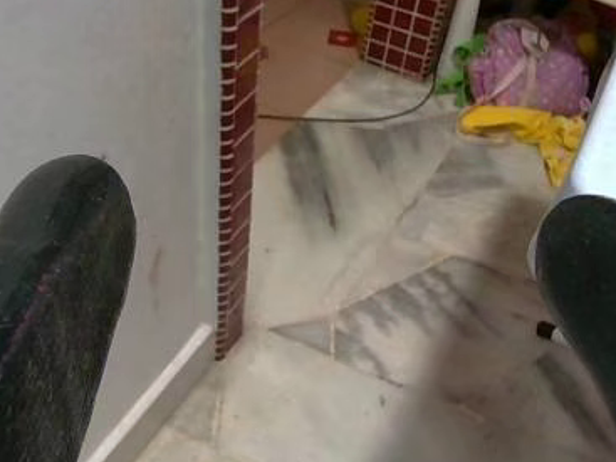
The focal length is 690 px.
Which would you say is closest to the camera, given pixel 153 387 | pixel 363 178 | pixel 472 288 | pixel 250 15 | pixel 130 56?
pixel 130 56

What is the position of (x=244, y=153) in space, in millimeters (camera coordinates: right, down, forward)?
(-74, -89, 789)

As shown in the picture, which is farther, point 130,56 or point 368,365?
point 368,365

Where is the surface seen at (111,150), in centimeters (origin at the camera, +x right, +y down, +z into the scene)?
(-17.2, -7.0, 59.1)

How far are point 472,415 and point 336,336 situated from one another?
0.227 meters

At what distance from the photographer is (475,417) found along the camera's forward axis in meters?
0.988

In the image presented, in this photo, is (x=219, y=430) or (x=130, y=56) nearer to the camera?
(x=130, y=56)

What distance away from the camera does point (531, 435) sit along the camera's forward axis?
3.201ft

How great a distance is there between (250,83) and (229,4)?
0.381ft

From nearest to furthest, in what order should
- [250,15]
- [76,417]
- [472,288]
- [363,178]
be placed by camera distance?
[76,417]
[250,15]
[472,288]
[363,178]

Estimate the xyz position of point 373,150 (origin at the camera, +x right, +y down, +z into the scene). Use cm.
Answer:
(13.5, -16.4, 138.8)

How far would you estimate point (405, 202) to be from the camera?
1.291m

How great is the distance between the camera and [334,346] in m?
1.050

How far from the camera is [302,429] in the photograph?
952mm

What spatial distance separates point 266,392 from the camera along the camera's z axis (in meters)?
0.985

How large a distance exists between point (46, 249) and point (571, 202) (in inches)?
2.89

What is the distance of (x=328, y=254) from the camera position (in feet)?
3.862

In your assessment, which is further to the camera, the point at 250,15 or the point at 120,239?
the point at 250,15

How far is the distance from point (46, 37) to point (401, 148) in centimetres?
101.4

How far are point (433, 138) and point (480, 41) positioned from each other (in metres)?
0.266

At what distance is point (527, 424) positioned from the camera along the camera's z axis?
0.990m

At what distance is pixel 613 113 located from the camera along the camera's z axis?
261 mm

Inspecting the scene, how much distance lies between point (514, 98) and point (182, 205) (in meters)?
0.954
